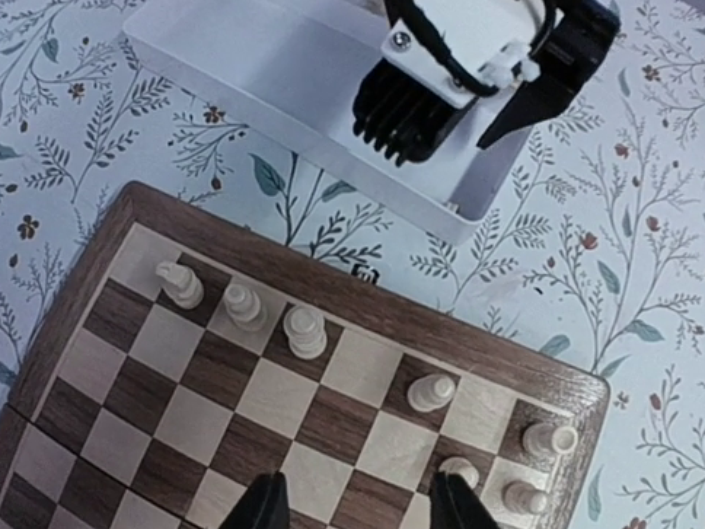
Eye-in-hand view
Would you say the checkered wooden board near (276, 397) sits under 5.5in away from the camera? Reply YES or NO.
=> NO
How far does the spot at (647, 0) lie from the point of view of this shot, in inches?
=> 14.5in
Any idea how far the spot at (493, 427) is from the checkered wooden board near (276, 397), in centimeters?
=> 10.4cm
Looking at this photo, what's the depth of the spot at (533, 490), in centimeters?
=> 19.6cm
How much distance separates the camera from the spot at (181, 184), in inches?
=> 11.2in
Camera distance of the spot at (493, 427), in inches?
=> 8.8in
